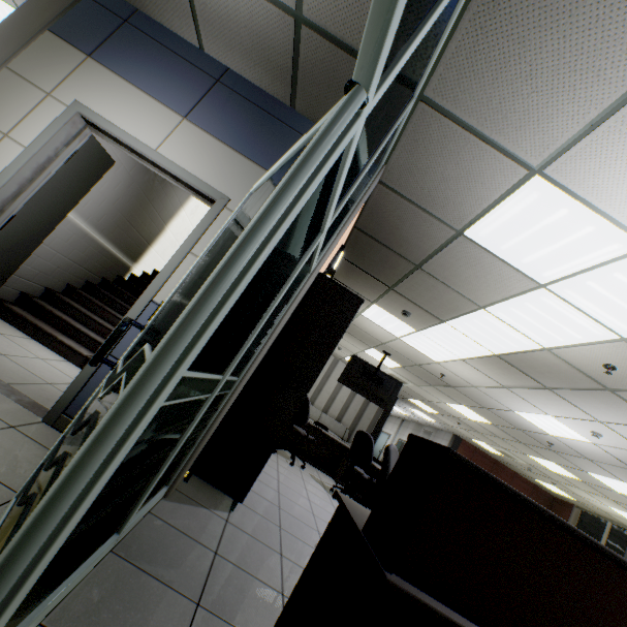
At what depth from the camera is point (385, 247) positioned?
4328 millimetres

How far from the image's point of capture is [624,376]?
382 centimetres

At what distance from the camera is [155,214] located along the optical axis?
6.06m

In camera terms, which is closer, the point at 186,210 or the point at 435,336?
the point at 435,336

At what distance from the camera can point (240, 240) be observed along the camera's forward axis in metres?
0.90

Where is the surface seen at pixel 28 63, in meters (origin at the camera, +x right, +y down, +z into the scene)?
(-2.45, -2.15, 2.94)

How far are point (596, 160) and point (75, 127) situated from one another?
398cm

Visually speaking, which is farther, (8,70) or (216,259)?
(8,70)

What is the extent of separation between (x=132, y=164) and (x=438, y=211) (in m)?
4.36

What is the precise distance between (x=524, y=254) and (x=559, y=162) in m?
1.04

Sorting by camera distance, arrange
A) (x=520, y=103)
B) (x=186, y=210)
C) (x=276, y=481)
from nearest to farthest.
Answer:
(x=520, y=103)
(x=276, y=481)
(x=186, y=210)

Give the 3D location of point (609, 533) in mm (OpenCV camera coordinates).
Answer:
(10567, 7847, 11384)

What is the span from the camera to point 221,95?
10.2 ft

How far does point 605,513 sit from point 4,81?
1758 centimetres

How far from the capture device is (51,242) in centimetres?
440

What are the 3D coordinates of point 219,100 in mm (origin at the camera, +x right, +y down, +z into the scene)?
(-856, -1942, 3085)

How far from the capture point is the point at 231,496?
278 centimetres

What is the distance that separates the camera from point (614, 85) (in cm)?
173

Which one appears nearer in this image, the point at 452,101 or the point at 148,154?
the point at 452,101

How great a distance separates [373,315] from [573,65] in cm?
526

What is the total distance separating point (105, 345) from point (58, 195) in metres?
2.63

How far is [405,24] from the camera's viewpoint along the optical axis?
1.07m

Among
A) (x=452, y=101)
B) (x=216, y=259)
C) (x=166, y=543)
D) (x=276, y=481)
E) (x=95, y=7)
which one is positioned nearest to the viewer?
(x=216, y=259)
